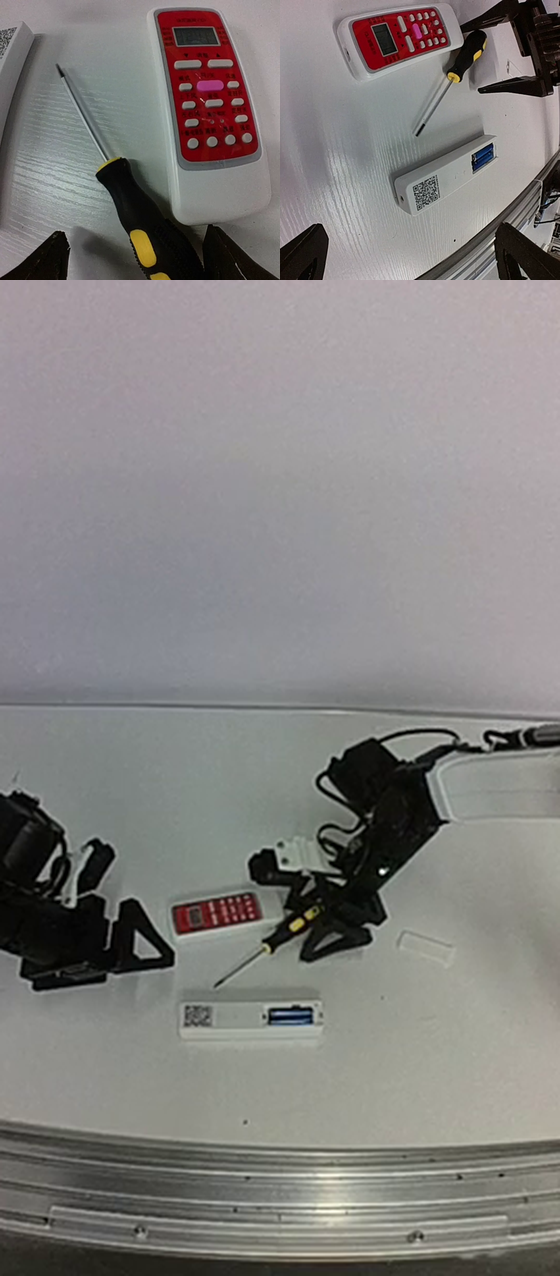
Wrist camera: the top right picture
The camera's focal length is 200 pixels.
left or right to line up w/ the remote control @ (x=448, y=179)?
Answer:
right
How far does the hand need to go straight ahead to be even with the remote control @ (x=448, y=179)?
Answer:
9.2 centimetres
The metal rail @ (x=532, y=192) within 30 centimetres of the fingers' ends?
Answer:
no
